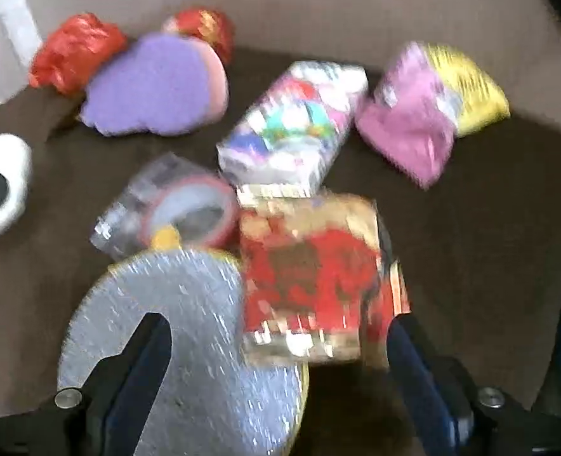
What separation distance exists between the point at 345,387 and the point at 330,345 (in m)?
0.033

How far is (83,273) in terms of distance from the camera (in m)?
0.193

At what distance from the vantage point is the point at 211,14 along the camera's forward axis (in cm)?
29.3

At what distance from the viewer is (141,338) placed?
99 mm

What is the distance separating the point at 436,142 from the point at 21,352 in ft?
0.794

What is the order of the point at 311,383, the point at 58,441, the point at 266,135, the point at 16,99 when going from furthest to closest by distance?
the point at 16,99, the point at 266,135, the point at 311,383, the point at 58,441

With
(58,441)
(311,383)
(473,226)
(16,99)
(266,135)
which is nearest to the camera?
(58,441)

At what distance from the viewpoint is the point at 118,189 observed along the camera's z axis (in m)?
0.235

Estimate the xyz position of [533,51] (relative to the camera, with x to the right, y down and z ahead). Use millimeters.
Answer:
(164, -112, 195)

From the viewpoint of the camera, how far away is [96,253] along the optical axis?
0.201 meters

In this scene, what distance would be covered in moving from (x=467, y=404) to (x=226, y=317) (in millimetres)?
86

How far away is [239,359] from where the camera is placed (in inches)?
4.91

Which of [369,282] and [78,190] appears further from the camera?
[78,190]

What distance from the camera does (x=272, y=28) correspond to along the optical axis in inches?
12.70

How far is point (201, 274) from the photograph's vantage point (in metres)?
0.142

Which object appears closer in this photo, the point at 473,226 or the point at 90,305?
the point at 90,305

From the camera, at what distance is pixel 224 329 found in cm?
13.1

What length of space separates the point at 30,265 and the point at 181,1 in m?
0.313

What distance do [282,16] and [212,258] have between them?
0.253 metres

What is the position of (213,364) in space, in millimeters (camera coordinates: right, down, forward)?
(-22, 46, 125)

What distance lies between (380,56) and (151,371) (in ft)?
0.901

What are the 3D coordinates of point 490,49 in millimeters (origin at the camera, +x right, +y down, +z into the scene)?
(142, -119, 216)

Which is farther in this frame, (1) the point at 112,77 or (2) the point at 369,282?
(1) the point at 112,77
